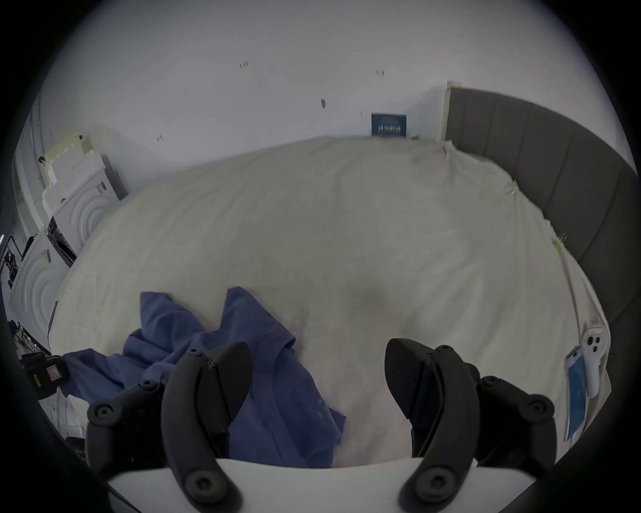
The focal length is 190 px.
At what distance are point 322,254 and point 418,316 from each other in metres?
0.148

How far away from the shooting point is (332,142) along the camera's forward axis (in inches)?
27.26

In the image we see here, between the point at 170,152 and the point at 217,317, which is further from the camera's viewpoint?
the point at 170,152

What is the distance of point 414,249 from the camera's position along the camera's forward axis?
0.246 metres

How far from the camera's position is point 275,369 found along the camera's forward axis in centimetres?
15.5

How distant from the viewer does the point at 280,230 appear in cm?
30.7

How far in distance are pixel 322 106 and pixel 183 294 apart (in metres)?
0.913

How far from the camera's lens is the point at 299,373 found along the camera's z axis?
152 millimetres

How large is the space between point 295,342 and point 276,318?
0.037 meters

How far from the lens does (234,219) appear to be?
0.348 metres

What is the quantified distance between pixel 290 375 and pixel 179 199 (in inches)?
24.58

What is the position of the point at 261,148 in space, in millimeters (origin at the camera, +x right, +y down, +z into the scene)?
(-307, -562, 844)

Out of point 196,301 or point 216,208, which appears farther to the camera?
point 216,208

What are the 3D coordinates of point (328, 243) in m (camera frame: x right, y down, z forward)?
(0.011, -0.020, 0.274)

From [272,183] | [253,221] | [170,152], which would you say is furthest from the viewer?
[170,152]

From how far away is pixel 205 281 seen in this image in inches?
9.84

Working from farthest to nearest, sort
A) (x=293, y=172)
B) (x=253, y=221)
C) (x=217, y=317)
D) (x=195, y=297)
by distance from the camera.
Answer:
(x=293, y=172) > (x=253, y=221) > (x=195, y=297) > (x=217, y=317)

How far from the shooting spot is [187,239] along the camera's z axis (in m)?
0.326

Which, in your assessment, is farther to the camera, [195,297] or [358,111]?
[358,111]

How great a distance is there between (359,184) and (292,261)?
0.781 ft

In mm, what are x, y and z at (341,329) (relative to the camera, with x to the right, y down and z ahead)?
(22, 76, 190)

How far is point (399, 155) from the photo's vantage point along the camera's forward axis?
50.0 cm

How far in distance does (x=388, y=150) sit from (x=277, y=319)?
0.622 metres
